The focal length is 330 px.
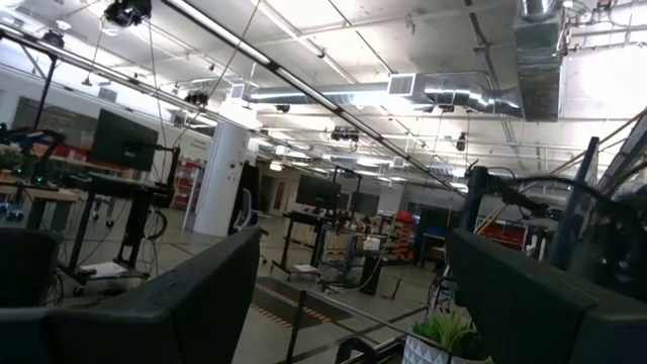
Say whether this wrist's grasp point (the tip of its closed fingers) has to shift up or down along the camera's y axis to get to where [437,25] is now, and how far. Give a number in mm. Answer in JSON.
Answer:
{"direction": "up", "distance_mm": 1239}

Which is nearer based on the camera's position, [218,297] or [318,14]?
[218,297]

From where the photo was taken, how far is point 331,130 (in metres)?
4.49

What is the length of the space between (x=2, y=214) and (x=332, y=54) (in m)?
2.75

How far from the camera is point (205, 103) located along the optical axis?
13.800 feet

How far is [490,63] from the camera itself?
9.064ft

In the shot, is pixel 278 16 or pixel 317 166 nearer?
pixel 278 16

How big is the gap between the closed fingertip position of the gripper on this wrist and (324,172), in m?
4.35

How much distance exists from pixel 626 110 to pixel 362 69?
2412mm

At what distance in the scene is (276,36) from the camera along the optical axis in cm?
312.4

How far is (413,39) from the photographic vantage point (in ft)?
8.94

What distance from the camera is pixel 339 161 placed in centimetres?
450.1

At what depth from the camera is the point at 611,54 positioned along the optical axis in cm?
232.4

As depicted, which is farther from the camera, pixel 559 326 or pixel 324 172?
pixel 324 172

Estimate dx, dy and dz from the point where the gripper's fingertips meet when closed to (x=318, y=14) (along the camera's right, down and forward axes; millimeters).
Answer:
(-72, -1431, 2605)

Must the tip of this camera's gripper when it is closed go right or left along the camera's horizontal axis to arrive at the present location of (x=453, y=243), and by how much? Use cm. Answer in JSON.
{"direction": "right", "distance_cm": 3.0}

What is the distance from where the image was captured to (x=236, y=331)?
86mm

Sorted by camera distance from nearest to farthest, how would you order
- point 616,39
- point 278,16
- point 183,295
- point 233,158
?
1. point 183,295
2. point 616,39
3. point 278,16
4. point 233,158

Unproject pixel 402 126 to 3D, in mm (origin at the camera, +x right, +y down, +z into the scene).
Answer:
(1023, -767, 4386)

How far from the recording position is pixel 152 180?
216.0 centimetres

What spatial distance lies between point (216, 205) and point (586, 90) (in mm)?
3785

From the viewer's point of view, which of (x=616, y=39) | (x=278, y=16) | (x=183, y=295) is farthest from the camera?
(x=278, y=16)

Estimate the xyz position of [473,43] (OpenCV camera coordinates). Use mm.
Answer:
(1180, -1124, 2607)

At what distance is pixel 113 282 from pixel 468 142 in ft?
13.91

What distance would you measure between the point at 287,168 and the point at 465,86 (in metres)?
2.45

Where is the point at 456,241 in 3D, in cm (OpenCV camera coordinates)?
(4.0, 1.8, 10.1)

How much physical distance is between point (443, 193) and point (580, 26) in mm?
2557
